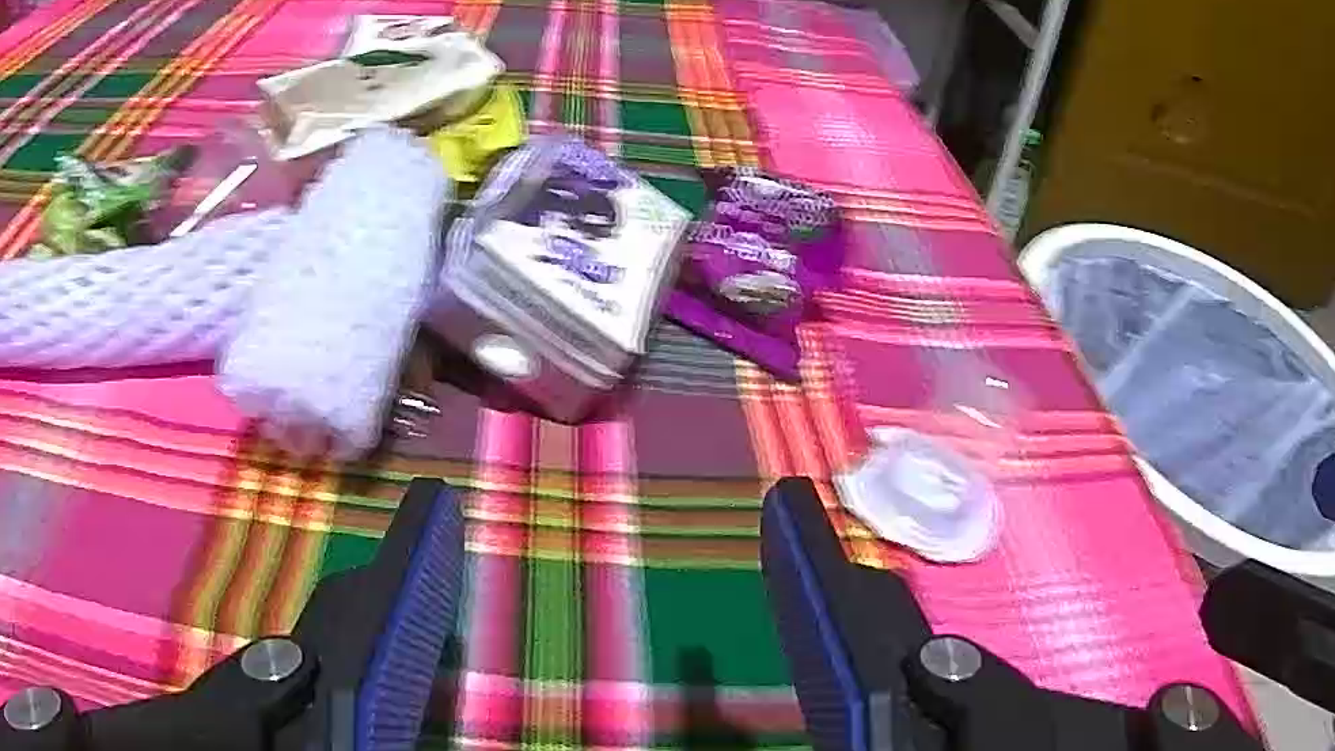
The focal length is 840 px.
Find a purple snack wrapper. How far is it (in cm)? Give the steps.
Position in the image: (766, 246)
Opposite edges: (732, 351), (787, 179)
Span in pixels = sqrt((787 - 732)^2 + (351 - 179)^2) = 181 px
Physical span: about 5.8 cm
Depth = focal length * physical span / span in pixels = 840 * 5.8 / 181 = 26.9 cm
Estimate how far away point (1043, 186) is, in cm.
126.1
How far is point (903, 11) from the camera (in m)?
1.397
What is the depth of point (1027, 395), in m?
0.260
